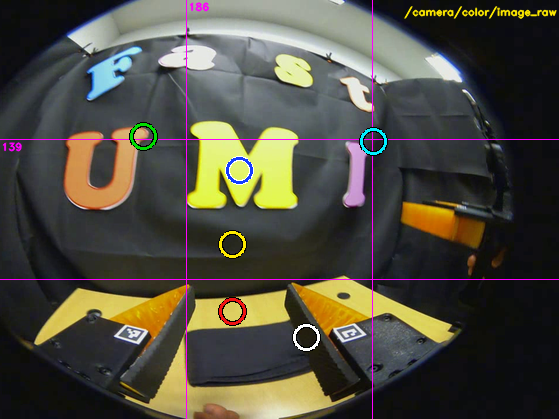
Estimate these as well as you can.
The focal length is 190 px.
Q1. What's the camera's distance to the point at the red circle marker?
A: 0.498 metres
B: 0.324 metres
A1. A: 0.498 metres

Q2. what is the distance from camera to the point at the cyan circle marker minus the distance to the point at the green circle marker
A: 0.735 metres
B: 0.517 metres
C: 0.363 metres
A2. C: 0.363 metres

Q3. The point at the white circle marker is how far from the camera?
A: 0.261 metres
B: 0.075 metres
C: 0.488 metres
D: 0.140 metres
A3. B: 0.075 metres

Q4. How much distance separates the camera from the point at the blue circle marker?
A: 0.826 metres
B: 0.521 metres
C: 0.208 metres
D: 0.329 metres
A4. B: 0.521 metres

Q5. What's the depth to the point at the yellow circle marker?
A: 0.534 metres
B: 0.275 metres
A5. A: 0.534 metres

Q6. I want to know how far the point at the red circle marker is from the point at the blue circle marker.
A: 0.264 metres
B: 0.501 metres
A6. B: 0.501 metres

